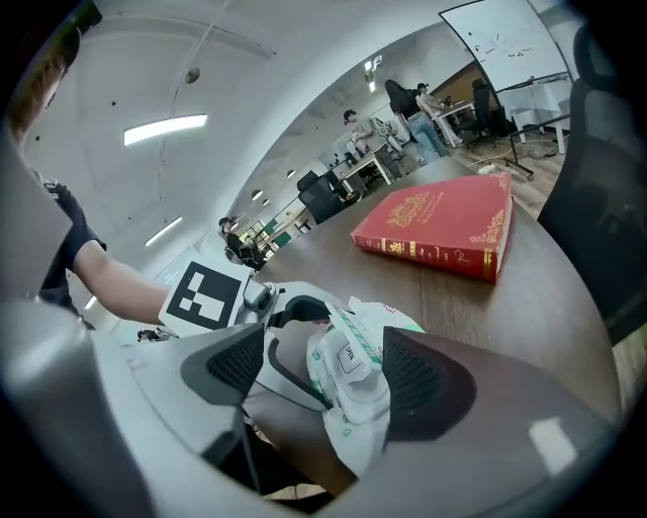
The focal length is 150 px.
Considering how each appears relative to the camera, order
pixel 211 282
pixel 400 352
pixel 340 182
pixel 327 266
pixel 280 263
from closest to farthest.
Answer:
pixel 400 352, pixel 211 282, pixel 327 266, pixel 280 263, pixel 340 182

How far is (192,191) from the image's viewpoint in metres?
3.227

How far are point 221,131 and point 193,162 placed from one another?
1124 mm

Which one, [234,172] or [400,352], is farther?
[234,172]

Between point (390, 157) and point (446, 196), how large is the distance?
10.125ft

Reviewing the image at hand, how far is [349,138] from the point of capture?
3.450m

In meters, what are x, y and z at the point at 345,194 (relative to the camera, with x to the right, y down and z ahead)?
(0.385, -0.989, 2.490)

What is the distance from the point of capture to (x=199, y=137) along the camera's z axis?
250.3 cm

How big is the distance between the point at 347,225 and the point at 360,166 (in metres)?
2.726

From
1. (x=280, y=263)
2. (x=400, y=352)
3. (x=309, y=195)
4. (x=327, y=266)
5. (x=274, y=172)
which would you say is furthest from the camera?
(x=274, y=172)

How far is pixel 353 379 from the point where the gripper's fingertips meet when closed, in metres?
0.075

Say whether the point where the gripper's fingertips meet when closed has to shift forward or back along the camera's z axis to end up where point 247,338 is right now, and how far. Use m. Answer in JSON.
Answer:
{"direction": "back", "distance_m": 0.042}

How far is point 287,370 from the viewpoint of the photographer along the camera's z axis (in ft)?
0.429

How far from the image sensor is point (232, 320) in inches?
4.46

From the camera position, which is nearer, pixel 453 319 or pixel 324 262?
pixel 453 319

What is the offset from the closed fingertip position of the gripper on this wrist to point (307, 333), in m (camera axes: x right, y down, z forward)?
(-0.021, 0.098, 0.159)

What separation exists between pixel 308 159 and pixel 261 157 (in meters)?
1.525

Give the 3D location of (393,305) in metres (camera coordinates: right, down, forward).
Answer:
(0.100, 0.073, 0.197)

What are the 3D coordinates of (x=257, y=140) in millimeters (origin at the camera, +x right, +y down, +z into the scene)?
(-1394, -2405, 2676)

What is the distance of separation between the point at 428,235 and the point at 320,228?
654mm

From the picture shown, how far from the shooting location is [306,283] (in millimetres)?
202

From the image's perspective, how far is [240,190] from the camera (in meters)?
3.676

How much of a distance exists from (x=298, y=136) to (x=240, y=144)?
1614 mm

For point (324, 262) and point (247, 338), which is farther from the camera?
point (324, 262)

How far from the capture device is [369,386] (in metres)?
0.103

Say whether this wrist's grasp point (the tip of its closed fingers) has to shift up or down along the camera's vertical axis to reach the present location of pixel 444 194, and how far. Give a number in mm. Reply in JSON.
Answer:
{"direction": "up", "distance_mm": 153}

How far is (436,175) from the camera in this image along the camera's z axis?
1.242 ft
